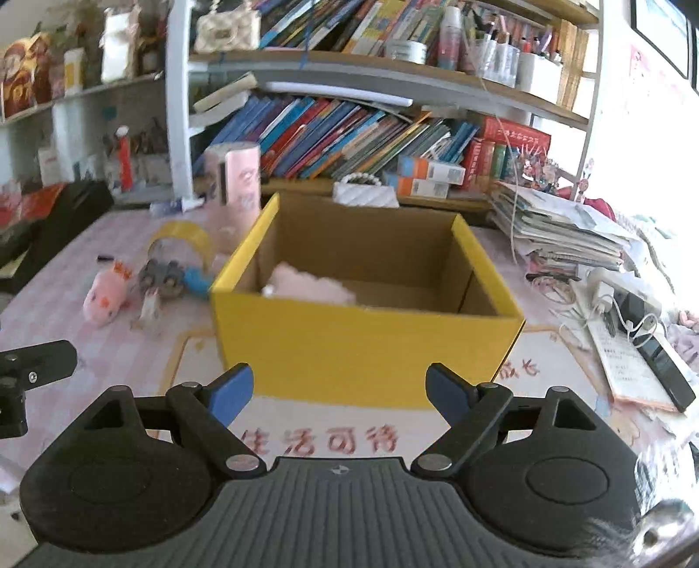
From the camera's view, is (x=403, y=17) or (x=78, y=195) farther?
(x=78, y=195)

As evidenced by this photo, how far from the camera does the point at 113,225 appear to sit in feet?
1.867

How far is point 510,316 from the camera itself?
0.243 metres

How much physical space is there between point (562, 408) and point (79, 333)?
463mm

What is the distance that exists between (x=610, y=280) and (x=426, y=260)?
0.370 m

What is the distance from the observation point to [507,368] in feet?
1.121

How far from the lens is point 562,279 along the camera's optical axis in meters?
0.513

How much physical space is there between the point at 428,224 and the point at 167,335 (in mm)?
350

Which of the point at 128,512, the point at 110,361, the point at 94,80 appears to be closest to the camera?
the point at 128,512

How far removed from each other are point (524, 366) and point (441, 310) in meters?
0.133

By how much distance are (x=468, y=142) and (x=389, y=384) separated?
650 millimetres

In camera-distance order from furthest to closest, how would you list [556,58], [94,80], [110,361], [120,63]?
[94,80] > [556,58] > [120,63] > [110,361]

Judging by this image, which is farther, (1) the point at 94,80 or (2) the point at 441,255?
(1) the point at 94,80

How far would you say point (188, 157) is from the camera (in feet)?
1.949

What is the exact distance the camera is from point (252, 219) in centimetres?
48.8

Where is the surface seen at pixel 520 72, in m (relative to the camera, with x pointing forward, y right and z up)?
(0.497, 0.391, 0.464)

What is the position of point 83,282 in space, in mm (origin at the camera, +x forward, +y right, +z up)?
(403, -401, 13)

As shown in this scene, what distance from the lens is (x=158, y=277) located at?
0.359m

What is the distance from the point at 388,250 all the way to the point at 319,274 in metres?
0.101

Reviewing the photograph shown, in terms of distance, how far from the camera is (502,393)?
8.3 centimetres

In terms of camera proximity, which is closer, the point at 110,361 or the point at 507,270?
the point at 110,361

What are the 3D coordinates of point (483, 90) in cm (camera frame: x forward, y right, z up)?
(60.5, 34.3, 46.8)

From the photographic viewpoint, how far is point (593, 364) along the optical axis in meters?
0.347
